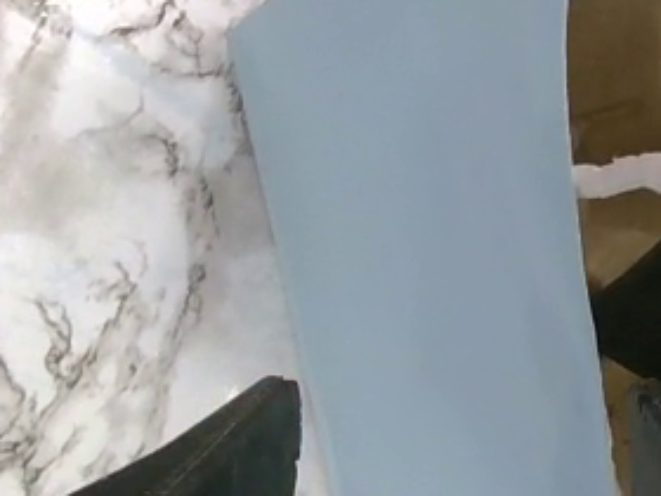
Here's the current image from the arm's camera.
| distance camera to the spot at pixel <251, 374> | 40.2 cm |
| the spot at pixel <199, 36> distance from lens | 38.9 cm |
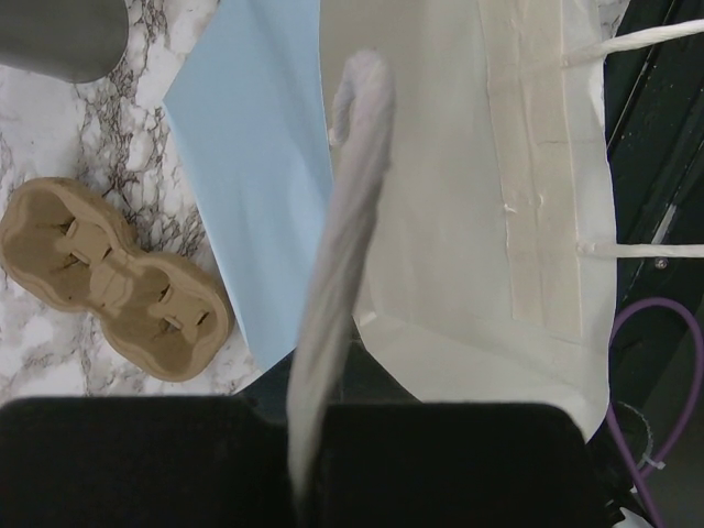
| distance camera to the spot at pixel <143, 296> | 39.2 cm |
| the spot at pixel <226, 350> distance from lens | 44.1 cm |
